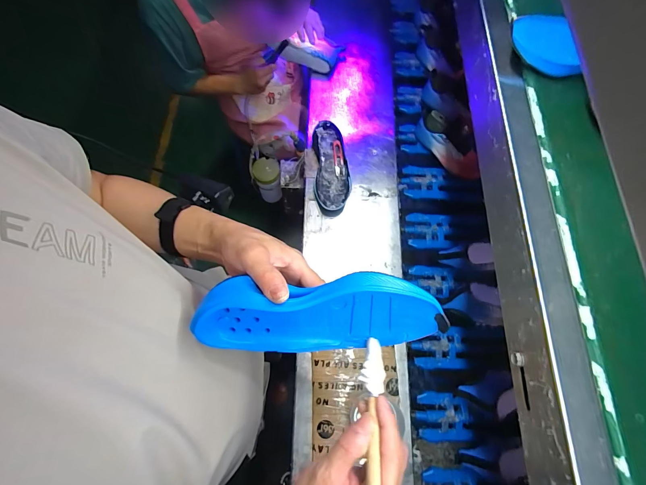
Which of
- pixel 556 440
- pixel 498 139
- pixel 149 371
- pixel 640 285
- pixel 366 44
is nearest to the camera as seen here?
pixel 149 371

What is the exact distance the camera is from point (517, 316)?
372 millimetres

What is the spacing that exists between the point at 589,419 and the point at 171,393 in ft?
1.281

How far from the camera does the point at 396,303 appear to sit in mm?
298

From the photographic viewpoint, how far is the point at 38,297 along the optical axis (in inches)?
8.27

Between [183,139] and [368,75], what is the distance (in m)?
1.297

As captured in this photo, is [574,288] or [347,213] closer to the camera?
[574,288]

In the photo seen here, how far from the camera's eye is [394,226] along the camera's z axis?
78.5cm

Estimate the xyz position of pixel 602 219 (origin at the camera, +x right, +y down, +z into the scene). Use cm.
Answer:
(33.4, -2.8, 37.6)

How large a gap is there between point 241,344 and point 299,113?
3.095 feet

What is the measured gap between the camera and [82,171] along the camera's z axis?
370mm

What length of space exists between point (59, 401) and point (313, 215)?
637mm

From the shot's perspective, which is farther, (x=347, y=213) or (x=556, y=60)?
(x=347, y=213)

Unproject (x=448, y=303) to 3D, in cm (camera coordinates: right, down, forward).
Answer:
(28.3, 13.8, 70.9)

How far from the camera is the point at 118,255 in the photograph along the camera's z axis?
28.6 centimetres

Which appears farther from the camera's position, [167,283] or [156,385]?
[167,283]

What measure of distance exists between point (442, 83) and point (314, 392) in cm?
87.1

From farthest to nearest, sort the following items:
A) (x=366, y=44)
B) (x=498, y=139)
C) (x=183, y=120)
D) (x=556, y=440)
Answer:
(x=183, y=120) → (x=366, y=44) → (x=498, y=139) → (x=556, y=440)

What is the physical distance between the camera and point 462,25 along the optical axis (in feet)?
1.795

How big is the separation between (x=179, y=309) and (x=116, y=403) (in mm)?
105

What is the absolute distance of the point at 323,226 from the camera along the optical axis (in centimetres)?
79.3

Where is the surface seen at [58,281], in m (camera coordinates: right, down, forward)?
(-0.192, 0.028, 0.228)

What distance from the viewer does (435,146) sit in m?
0.866
